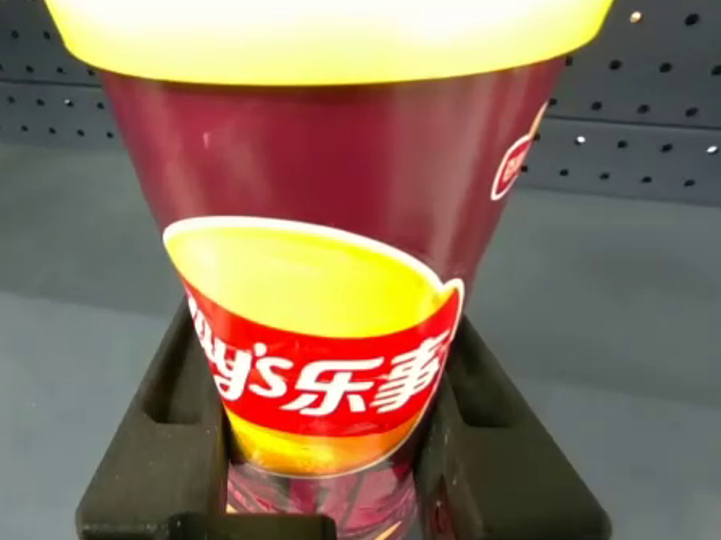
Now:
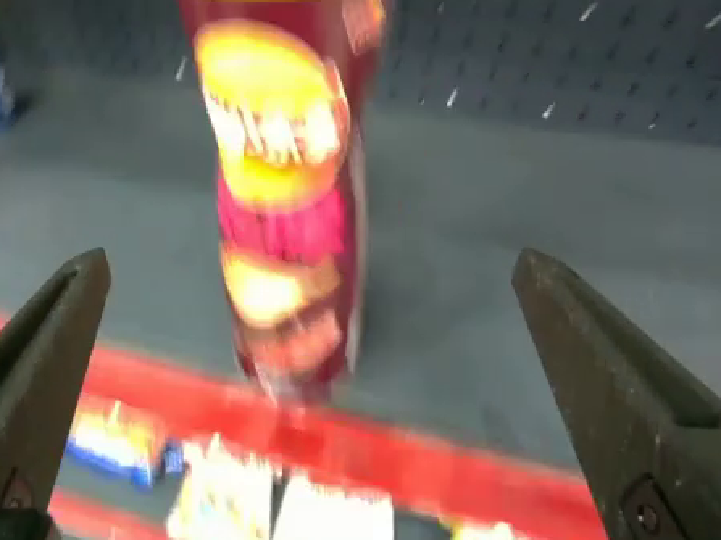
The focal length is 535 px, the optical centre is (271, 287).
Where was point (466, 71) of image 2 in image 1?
hidden
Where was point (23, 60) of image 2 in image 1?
out of view
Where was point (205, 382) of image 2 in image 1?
out of view
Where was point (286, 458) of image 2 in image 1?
out of view
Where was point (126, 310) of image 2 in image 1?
[43, 534]
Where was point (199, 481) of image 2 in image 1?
out of view
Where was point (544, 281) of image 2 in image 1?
on the gripper
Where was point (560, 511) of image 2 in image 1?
out of view
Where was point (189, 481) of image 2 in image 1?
out of view
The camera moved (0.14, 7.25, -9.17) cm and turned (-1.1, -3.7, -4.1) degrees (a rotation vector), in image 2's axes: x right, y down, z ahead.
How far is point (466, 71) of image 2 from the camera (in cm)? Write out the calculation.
In image 1: hidden, so can't triangulate
Depth by eye: about 41.9 cm
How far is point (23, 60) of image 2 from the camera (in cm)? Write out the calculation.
In image 1: out of view, so can't triangulate
Depth by eye: about 54.7 cm
